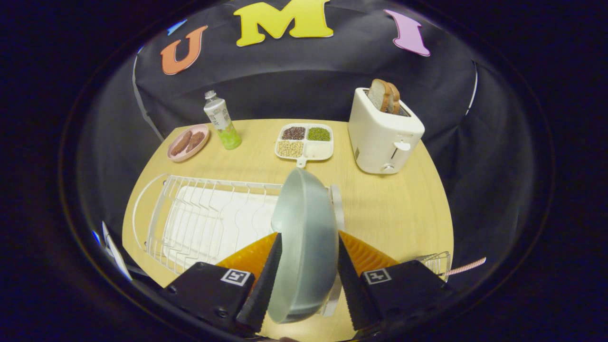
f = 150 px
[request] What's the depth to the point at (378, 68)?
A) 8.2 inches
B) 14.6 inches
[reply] B)
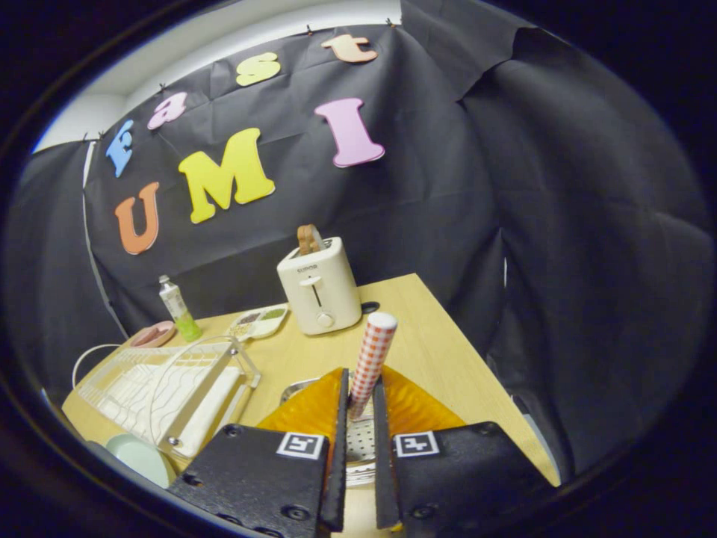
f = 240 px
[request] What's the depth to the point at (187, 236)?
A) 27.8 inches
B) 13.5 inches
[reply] A)
